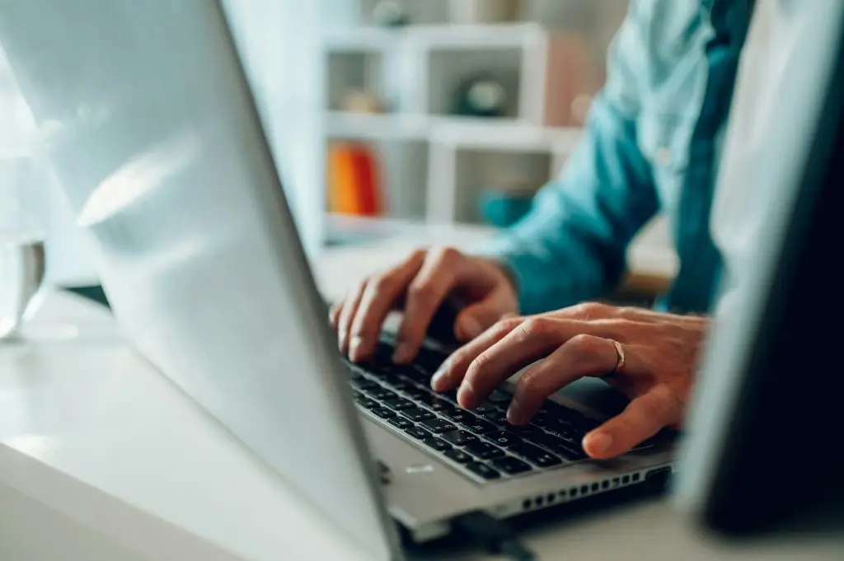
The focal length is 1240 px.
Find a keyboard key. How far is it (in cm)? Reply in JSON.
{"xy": [536, 455], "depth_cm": 68.1}
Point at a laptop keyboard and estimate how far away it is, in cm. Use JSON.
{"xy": [462, 426], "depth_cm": 71.0}
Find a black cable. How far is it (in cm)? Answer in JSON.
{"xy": [494, 535], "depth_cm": 63.6}
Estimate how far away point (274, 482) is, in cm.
69.1
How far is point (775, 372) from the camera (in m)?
0.583
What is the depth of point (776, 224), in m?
0.576
